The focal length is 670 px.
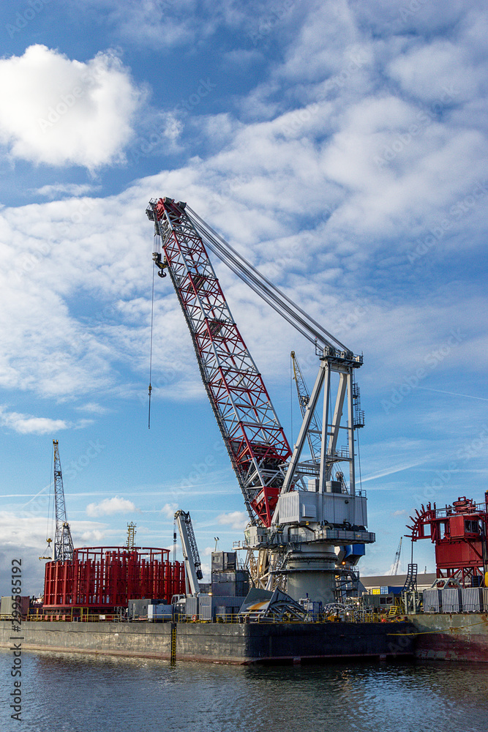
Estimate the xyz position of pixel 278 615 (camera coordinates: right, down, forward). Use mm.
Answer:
(2611, 18914, 51219)

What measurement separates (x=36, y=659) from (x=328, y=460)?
110ft

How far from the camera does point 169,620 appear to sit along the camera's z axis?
198ft

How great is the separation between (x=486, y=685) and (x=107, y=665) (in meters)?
29.3

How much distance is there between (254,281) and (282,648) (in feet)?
132

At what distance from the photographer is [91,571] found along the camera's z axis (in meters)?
77.3

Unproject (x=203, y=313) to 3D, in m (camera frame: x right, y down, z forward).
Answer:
(-4.62, -5.89, 76.00)

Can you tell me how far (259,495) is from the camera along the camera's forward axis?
69.1m

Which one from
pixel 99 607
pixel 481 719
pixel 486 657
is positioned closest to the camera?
pixel 481 719

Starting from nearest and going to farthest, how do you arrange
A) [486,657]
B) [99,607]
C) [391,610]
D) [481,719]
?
[481,719]
[486,657]
[391,610]
[99,607]

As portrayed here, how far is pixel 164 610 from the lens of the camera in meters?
60.7

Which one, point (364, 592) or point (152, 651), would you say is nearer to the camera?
point (152, 651)

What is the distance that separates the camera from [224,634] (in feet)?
164

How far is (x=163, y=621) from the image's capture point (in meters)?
60.3

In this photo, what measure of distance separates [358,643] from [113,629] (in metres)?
23.2

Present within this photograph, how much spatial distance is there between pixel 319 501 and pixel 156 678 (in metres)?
21.0

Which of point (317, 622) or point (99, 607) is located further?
point (99, 607)

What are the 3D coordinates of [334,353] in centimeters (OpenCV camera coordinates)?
(860, -114, 6394)

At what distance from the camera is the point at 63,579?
7894 centimetres

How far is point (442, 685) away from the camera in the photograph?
40562 millimetres

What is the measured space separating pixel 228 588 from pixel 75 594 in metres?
21.6

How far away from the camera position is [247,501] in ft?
232

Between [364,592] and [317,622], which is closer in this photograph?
[317,622]
